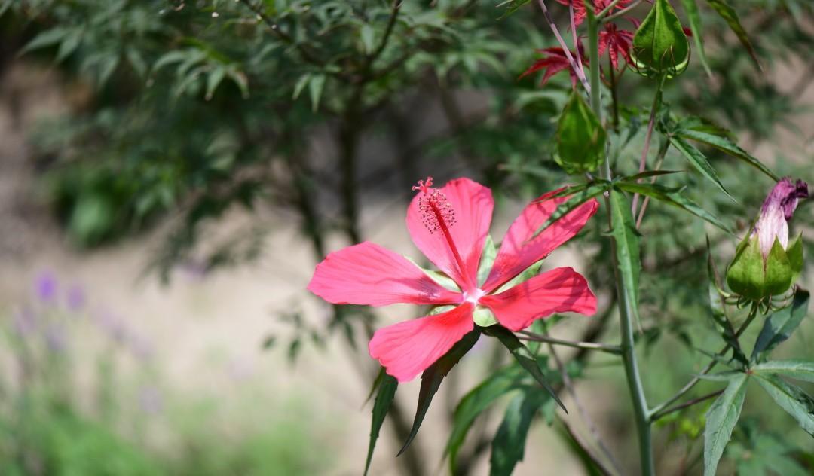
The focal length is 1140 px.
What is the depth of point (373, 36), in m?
0.674
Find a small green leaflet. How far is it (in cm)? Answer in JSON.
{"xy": [437, 377], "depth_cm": 49.9}
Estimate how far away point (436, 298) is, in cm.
55.1
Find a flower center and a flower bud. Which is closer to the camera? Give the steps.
Flower center: at (440, 222), depth: about 55.9 cm
Flower bud: at (770, 246), depth: about 50.8 cm
Depths: 50.8 < 55.9
Closer to the camera: flower bud
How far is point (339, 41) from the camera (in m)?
0.744
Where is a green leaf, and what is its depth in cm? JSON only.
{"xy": [627, 250], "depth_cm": 48.0}
